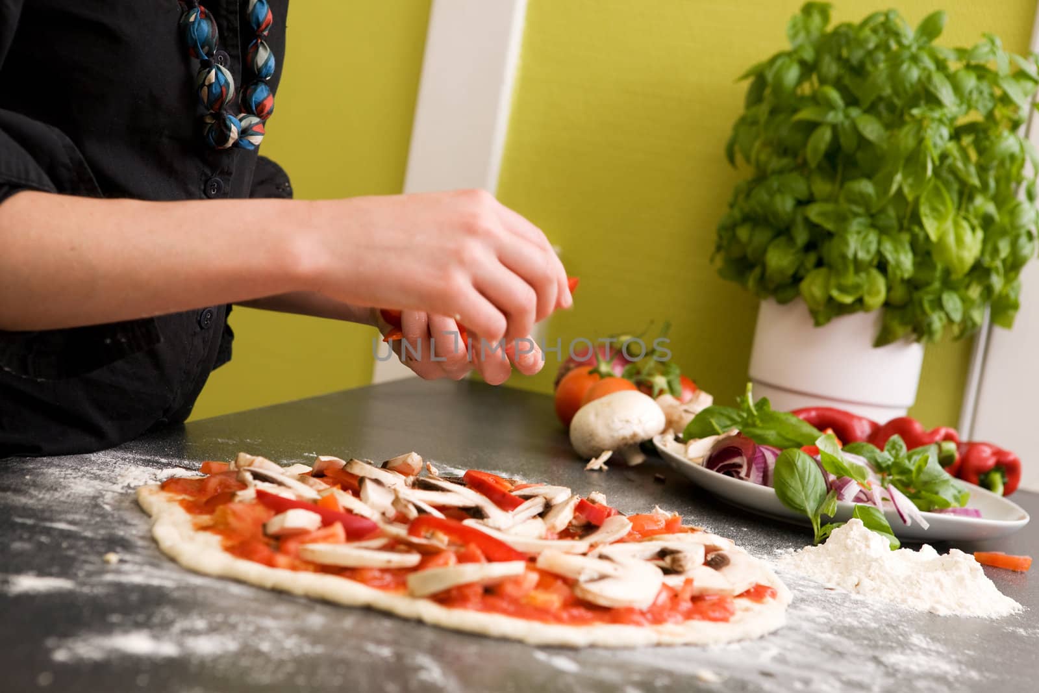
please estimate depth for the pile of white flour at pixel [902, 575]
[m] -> ~0.803 meters.
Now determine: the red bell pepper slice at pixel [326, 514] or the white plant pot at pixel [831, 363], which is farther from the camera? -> The white plant pot.
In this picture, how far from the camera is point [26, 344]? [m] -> ~0.697 meters.
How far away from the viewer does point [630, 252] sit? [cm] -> ~149.9 centimeters.
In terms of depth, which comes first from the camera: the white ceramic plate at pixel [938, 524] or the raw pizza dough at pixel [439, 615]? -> The raw pizza dough.
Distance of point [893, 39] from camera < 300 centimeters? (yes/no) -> Yes.
